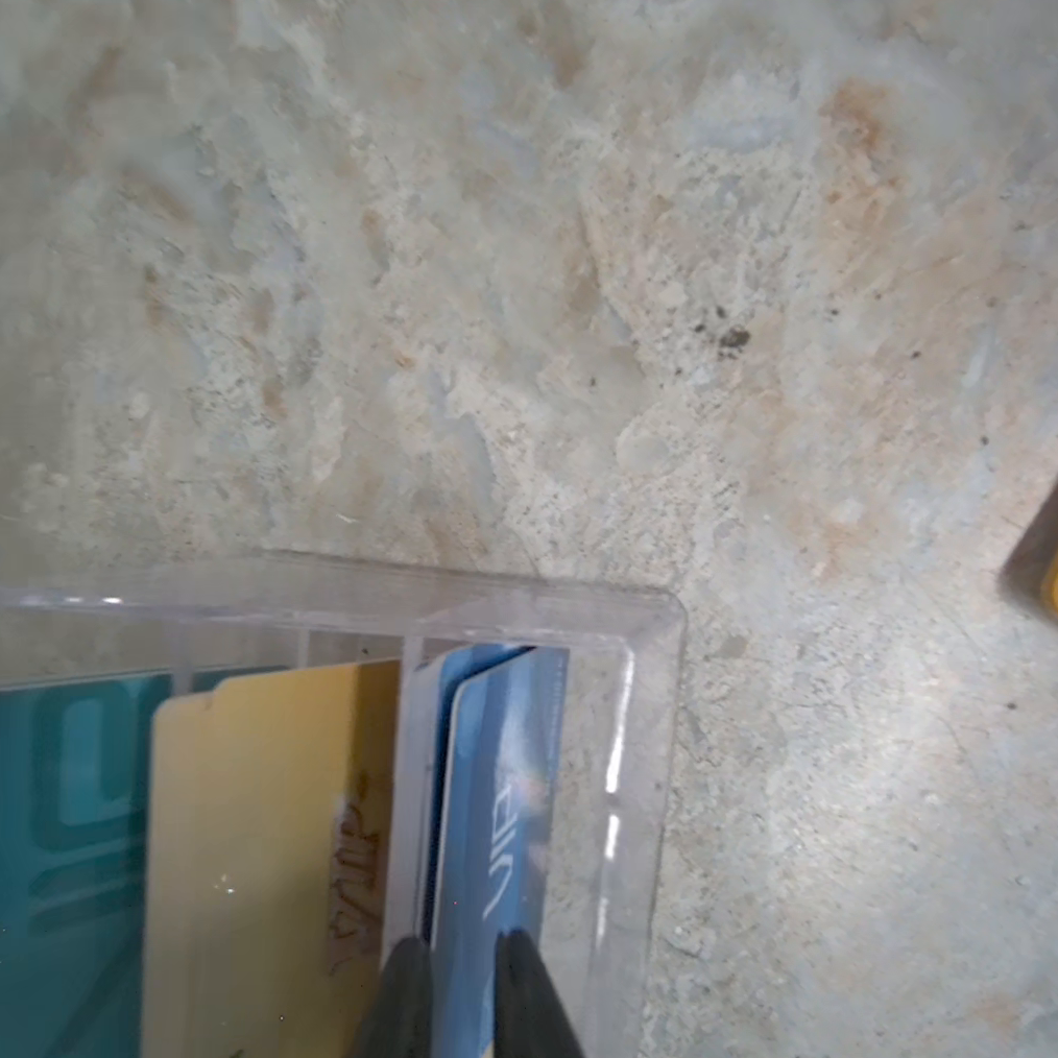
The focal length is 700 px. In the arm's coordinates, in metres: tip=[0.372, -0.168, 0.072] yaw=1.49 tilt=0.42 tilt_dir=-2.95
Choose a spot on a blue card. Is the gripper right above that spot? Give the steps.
Blue card: at (491, 861)
Going straight down, the gripper lands at: (466, 906)
Error right in the picture ≈ 0.004 m
Error up in the picture ≈ 0.002 m
Picture right, in the arm's axes = (cos(yaw), sin(yaw)) = (cos(1.49), sin(1.49)) = (0.081, 0.997)
Picture up, in the arm's axes = (-sin(yaw), cos(yaw)) = (-0.997, 0.081)
Move = error right * picture right + error up * picture up = 0.004 * (0.081, 0.997) + 0.002 * (-0.997, 0.081) = (-0.002, 0.004) m
Target = tip + move = (0.372, -0.168) + (-0.002, 0.004) = (0.370, -0.164) m
Distance to move = sqrt((-0.002)^2 + 0.004^2) = 0.004 m
Lined up (within 0.02 m)? 0.004 < 0.02, so yes
